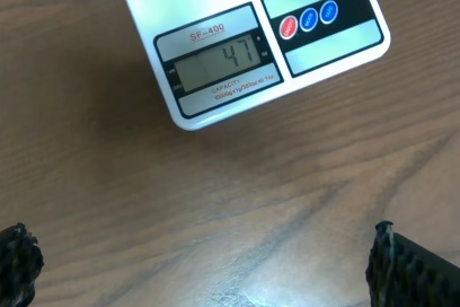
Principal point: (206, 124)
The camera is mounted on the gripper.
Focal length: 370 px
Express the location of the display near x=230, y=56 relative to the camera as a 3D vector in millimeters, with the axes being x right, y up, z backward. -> (16, 41, -228)
